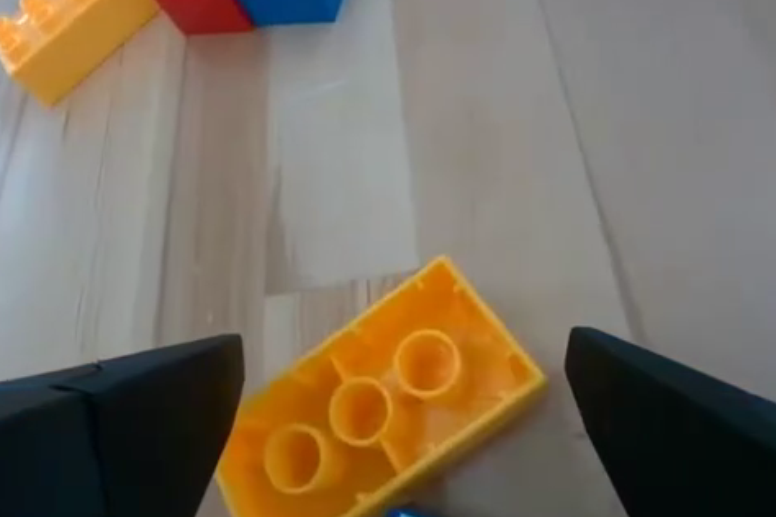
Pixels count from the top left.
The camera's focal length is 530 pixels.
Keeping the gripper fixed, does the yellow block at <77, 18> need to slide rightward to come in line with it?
Yes
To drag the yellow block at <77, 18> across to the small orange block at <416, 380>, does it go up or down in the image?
down
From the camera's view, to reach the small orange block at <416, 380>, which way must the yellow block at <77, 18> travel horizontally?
right
